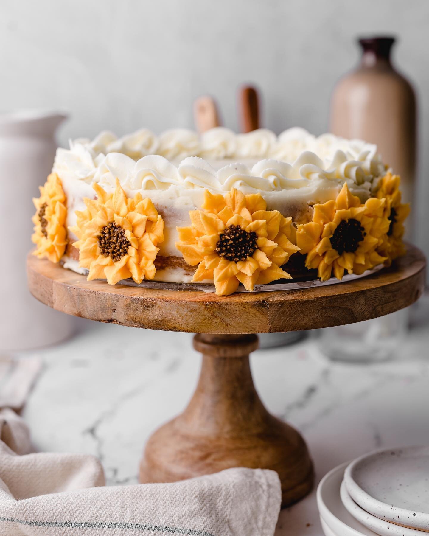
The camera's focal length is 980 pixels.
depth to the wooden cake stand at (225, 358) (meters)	0.772
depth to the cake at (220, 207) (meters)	0.651
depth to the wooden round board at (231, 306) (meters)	0.635
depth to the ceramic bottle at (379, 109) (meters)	0.999
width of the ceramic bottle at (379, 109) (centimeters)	9.2
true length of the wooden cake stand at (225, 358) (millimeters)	277
